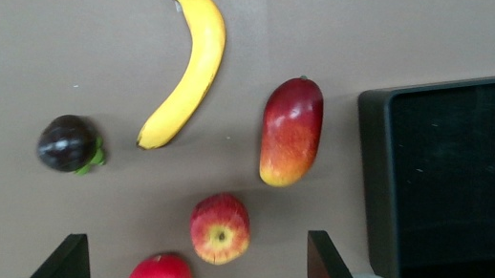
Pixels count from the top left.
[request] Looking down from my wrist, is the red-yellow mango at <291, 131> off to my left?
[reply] No.
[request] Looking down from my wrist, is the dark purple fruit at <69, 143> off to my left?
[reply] Yes.
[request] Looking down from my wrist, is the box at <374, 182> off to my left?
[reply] No.
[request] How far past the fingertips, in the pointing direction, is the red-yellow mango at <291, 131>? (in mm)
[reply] Approximately 216 millimeters.
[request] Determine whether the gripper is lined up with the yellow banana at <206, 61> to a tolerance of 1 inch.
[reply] No.
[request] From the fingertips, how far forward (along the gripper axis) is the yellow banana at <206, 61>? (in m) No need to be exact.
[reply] Approximately 0.23 meters.
